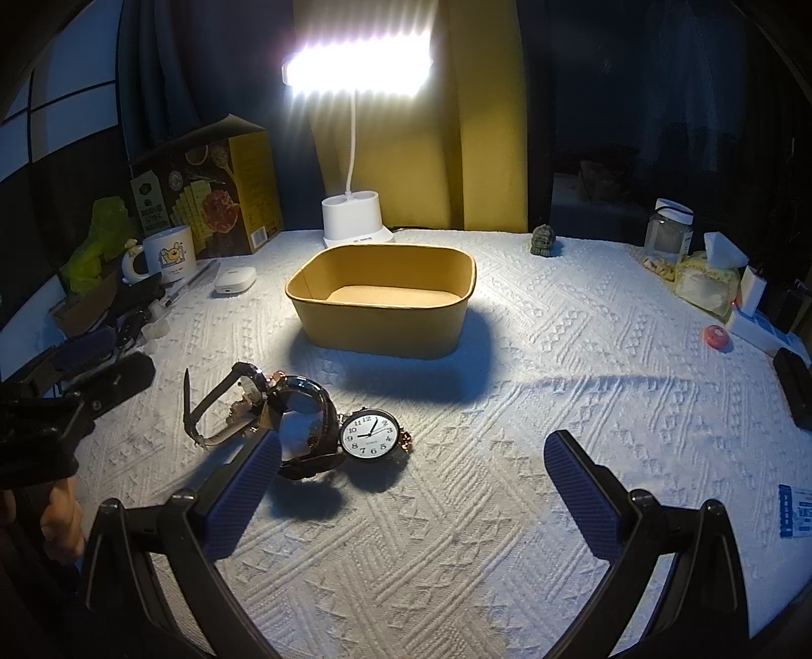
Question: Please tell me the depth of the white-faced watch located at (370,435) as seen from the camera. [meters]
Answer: Approx. 0.188 m.

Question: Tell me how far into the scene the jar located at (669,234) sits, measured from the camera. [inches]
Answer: Approx. 12.4 in.

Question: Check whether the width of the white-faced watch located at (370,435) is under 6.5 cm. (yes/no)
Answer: Yes.

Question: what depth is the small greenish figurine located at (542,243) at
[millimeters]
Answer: Approx. 392 mm.

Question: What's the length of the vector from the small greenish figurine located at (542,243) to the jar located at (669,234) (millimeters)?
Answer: Approx. 207 mm.

